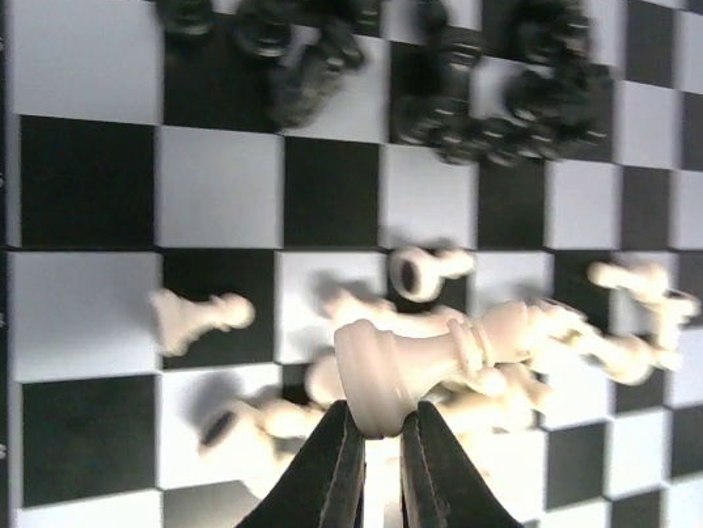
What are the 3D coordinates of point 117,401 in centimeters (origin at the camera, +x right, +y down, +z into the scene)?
(-6.0, 3.5, 13.6)

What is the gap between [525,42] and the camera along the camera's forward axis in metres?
0.162

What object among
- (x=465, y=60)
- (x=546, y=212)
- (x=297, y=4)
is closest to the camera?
(x=297, y=4)

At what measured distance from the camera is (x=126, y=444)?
5.40 inches

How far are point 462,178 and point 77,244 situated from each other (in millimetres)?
111

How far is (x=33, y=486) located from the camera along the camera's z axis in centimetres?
13.1

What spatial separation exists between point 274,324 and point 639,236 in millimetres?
141

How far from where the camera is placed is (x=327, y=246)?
151 mm

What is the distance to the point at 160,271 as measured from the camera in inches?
5.39

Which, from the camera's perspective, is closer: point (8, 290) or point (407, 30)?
point (8, 290)

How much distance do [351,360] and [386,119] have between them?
0.313 ft

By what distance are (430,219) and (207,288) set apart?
6.9 cm

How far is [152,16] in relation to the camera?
0.132 meters

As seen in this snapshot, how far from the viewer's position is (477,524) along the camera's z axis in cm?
5.5

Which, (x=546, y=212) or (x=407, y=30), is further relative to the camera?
(x=546, y=212)

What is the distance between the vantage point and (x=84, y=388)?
133mm

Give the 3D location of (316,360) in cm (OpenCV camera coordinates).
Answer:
(-1.0, 2.8, 15.1)

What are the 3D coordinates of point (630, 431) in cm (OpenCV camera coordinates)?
(10.8, 6.5, 19.4)

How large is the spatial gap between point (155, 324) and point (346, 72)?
8.7 centimetres

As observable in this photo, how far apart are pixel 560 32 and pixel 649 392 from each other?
14.0cm

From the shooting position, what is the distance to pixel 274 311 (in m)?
0.147

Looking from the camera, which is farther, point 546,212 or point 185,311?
point 546,212

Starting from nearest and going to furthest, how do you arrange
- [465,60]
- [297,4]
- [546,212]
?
[297,4] → [465,60] → [546,212]
